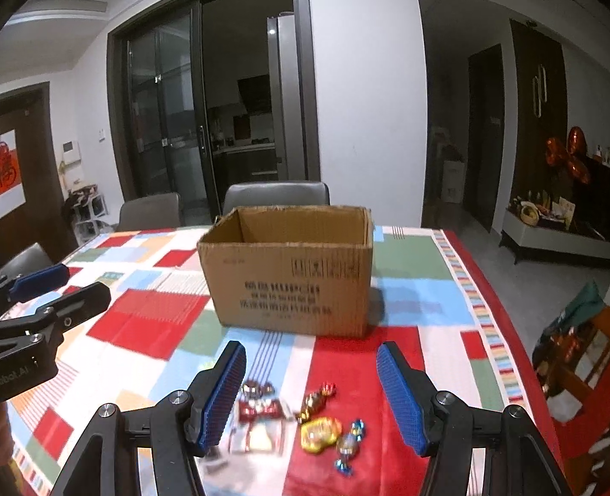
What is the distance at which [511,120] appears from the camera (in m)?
1.691

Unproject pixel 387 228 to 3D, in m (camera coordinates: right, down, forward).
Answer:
(0.230, -0.057, 0.720)

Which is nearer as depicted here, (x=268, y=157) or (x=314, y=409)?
(x=314, y=409)

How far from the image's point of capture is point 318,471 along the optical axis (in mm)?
197

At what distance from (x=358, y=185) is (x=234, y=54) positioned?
3083mm

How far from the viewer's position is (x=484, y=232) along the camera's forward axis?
2392 mm

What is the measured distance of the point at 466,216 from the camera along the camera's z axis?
281.4 centimetres

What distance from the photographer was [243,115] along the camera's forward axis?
357.6 cm

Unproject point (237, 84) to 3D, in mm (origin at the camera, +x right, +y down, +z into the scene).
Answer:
(-947, -2332, 3150)

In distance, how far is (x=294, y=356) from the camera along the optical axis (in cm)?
34.7

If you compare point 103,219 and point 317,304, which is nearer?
point 317,304

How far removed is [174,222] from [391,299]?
0.812 m

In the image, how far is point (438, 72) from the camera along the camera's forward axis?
8.812 feet

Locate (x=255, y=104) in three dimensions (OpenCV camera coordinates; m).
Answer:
(-0.714, -2.062, 3.352)

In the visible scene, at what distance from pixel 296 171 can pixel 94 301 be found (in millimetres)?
1608

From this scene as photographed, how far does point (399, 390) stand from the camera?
78mm

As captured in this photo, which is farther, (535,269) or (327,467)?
(535,269)

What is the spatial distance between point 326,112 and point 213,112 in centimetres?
298.1

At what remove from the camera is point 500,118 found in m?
1.901

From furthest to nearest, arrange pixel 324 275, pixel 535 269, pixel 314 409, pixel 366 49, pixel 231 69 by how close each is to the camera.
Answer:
pixel 231 69 → pixel 535 269 → pixel 366 49 → pixel 324 275 → pixel 314 409

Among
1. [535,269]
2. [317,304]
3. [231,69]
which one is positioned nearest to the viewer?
[317,304]

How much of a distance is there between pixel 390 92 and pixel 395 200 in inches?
24.62

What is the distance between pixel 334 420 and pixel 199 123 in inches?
69.96
